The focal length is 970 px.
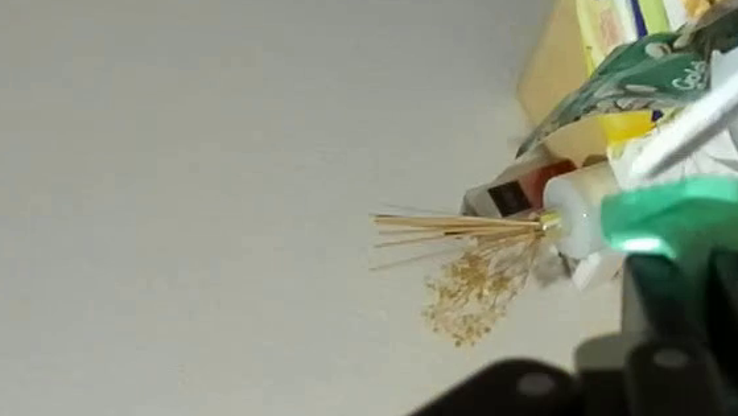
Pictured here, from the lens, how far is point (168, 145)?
100.8 centimetres

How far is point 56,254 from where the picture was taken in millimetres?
939

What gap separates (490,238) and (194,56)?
0.41 meters

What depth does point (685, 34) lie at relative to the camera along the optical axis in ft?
1.73

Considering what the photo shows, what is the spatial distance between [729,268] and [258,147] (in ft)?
2.91

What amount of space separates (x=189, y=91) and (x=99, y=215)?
164mm

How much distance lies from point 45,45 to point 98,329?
30.8 centimetres

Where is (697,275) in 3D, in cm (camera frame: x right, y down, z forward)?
(5.5, 1.1, 15.7)

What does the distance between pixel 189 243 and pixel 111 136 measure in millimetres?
136

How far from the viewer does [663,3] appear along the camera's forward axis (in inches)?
28.67

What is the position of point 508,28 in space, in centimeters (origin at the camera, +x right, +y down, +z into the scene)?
(16.8, -21.5, 115.1)

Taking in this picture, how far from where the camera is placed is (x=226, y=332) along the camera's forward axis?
3.045 ft

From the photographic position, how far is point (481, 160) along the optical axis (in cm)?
106.3

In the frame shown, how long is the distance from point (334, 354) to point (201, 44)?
1.208 feet

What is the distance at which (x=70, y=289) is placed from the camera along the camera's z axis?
3.036 ft

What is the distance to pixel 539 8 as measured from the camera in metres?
1.17

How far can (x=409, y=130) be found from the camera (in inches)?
41.91

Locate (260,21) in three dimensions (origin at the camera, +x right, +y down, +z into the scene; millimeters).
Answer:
(-114, -203, 1095)

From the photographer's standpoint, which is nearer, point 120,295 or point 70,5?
point 120,295

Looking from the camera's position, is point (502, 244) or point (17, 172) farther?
point (17, 172)
